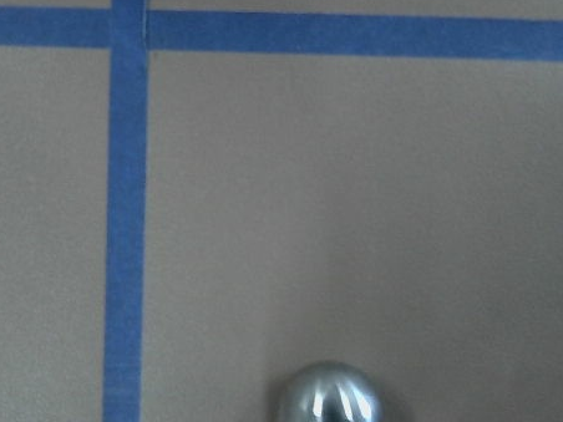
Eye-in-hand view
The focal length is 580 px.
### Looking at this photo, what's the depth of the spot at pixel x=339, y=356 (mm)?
Somewhere near 147mm.

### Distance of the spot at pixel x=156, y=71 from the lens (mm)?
The spot at pixel x=156, y=71 sits about 146mm away.

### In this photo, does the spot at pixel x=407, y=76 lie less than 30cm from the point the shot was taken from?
Yes

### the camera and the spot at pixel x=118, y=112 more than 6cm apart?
Yes

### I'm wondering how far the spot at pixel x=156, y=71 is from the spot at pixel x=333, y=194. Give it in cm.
Estimated: 5.4cm.

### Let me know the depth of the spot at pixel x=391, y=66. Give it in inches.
It's about 5.7in away.

